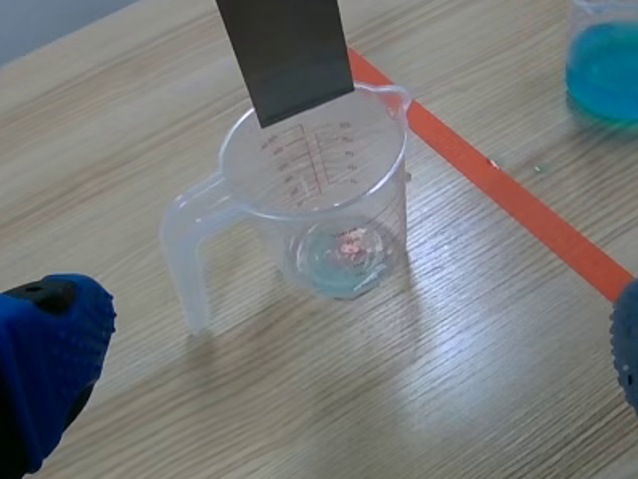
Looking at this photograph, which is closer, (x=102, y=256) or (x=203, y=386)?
(x=203, y=386)

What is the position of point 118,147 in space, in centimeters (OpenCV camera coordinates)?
(-15.3, -7.0, 48.3)

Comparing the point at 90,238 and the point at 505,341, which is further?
the point at 90,238

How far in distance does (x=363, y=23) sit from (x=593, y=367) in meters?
0.341

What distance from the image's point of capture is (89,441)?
1.074 ft

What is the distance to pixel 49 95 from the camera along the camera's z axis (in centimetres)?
54.5

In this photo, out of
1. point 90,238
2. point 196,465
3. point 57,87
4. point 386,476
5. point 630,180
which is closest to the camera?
point 386,476

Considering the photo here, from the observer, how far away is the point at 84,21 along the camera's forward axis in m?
1.130

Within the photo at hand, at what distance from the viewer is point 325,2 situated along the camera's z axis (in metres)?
0.214

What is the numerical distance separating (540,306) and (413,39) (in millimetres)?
259

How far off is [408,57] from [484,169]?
0.134 m

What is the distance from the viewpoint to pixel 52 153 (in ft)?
1.618

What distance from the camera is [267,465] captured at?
0.986ft

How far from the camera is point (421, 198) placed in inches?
15.34

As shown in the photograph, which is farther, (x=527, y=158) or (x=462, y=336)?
(x=527, y=158)

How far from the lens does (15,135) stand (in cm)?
51.7

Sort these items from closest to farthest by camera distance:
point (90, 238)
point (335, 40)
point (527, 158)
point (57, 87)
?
point (335, 40)
point (527, 158)
point (90, 238)
point (57, 87)

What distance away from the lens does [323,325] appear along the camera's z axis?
0.345 m

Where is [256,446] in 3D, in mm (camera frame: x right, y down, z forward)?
(-31, 103, 308)

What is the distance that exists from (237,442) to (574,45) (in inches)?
11.89

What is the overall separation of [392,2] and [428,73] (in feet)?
0.342

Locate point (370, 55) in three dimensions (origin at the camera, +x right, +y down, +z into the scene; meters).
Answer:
(0.039, -0.141, 0.495)

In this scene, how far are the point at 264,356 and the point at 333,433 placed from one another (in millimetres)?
60
